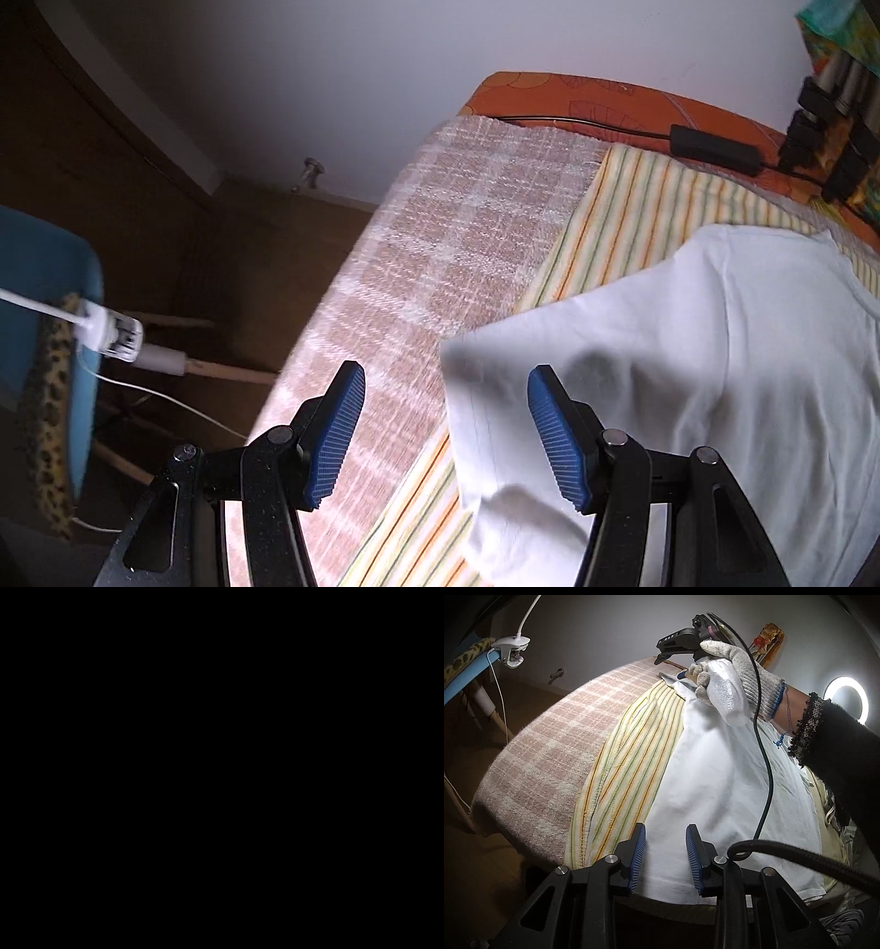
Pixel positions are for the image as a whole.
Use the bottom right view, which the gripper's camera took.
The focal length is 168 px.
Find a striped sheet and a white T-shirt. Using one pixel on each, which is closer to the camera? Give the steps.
Striped sheet: pixel (618, 769), depth ≈ 14.9 cm
White T-shirt: pixel (716, 785), depth ≈ 17.9 cm
Depths: 14.9 < 17.9
Answer: striped sheet
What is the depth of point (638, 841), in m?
0.098
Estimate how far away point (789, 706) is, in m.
0.139
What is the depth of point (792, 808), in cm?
23.1
